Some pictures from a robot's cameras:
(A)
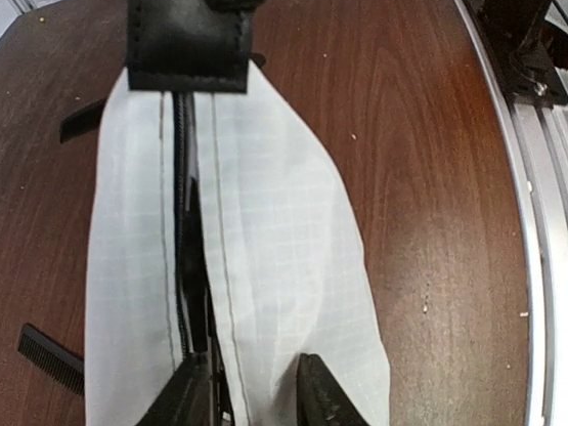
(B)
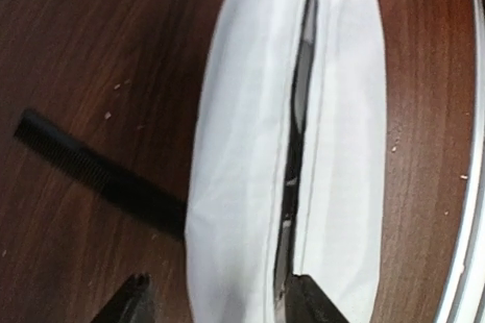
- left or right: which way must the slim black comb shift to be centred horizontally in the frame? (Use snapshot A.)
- Right.
